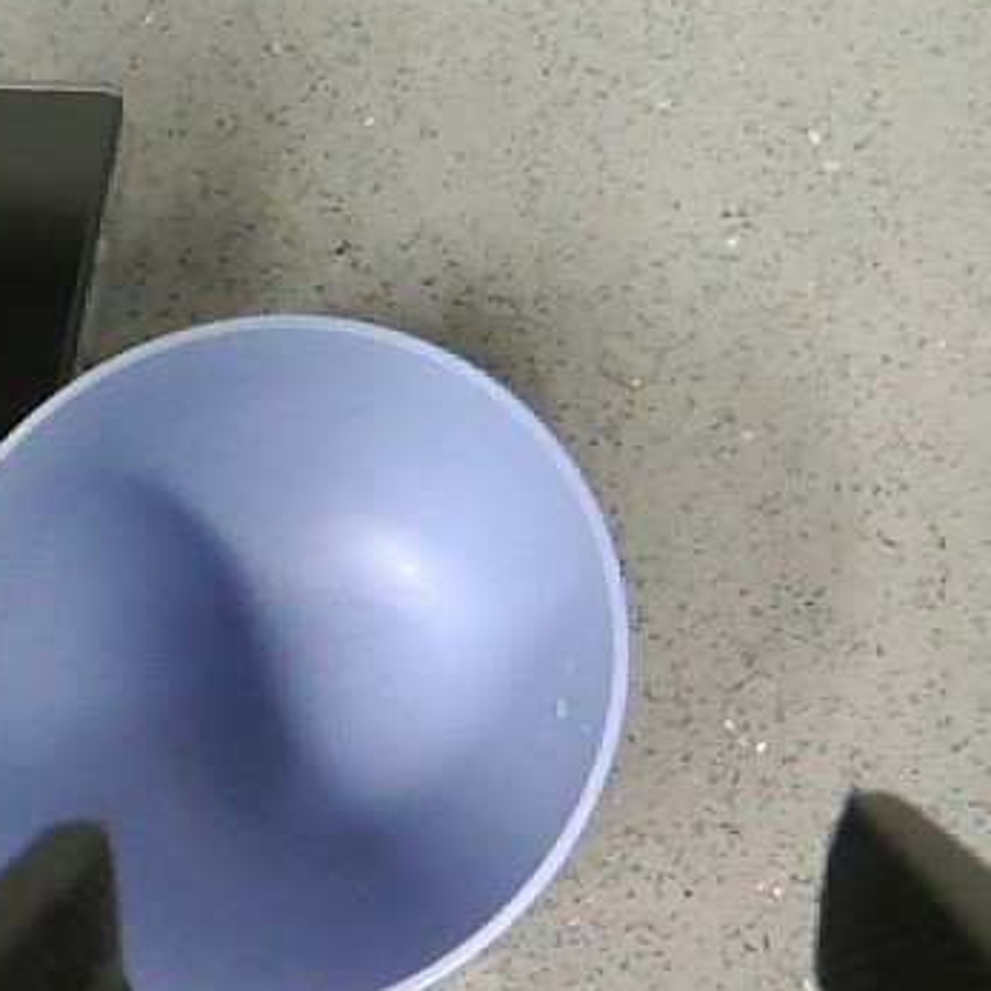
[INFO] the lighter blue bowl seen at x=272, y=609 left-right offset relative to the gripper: 0.05m to the left
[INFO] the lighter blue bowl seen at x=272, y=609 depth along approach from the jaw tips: 0.22m
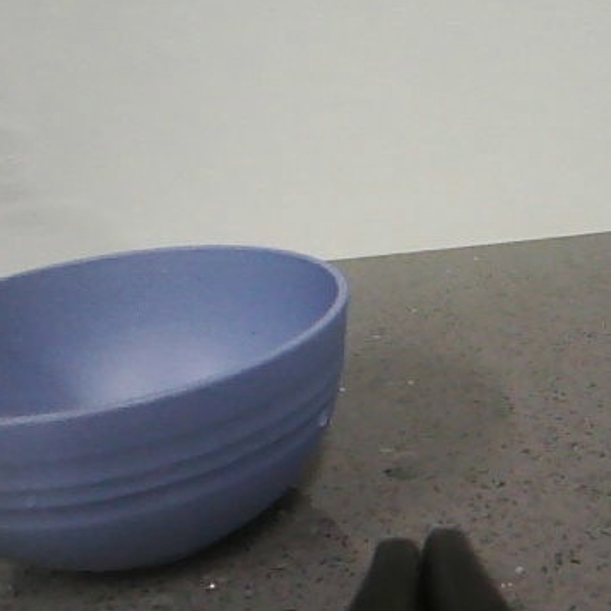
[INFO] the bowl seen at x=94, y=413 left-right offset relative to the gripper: 0.08m to the left
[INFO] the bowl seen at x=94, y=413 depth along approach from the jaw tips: 0.08m
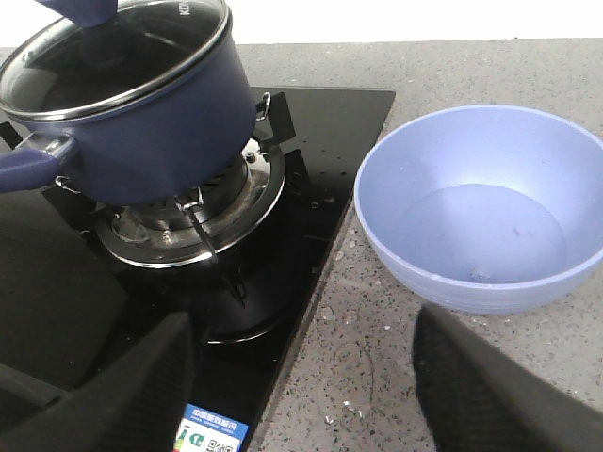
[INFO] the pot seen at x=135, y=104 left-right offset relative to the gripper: 0.10m to the left
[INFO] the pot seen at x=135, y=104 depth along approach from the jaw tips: 0.18m
